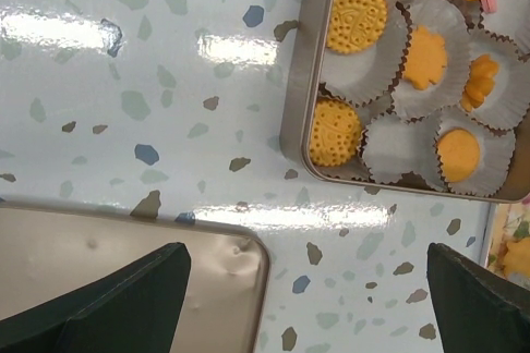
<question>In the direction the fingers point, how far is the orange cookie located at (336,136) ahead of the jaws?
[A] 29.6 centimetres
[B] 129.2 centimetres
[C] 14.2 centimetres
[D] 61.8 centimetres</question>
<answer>C</answer>
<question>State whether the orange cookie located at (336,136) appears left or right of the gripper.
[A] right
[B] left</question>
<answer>A</answer>
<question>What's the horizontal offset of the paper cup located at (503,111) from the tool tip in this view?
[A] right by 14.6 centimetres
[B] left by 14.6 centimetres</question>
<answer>A</answer>
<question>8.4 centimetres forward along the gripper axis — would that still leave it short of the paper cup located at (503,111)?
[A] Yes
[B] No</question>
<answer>A</answer>
